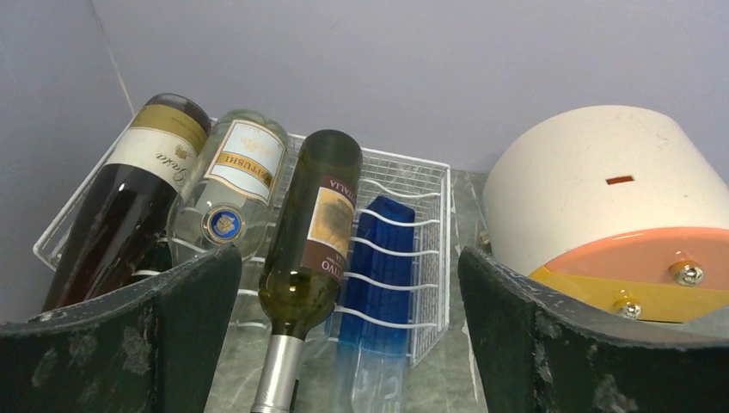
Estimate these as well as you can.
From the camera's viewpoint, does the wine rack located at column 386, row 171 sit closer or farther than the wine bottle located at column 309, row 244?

farther

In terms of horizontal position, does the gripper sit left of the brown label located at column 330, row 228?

Nope.

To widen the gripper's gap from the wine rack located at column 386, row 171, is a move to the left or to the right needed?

left

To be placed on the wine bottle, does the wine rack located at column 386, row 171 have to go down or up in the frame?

down

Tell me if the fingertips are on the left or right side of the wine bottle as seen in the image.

right

